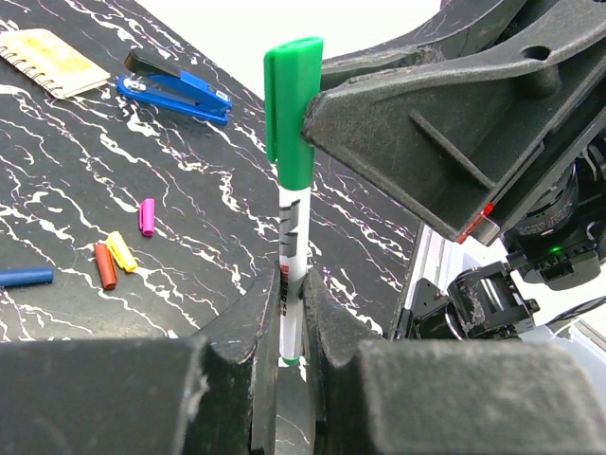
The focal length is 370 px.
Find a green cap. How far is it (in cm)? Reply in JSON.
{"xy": [294, 63], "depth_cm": 9.0}
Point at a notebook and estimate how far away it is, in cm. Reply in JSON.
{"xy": [34, 51], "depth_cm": 44.0}
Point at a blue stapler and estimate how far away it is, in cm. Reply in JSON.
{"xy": [199, 100], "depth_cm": 51.7}
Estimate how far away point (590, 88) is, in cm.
13.8
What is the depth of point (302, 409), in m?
0.357
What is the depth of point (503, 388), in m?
0.032
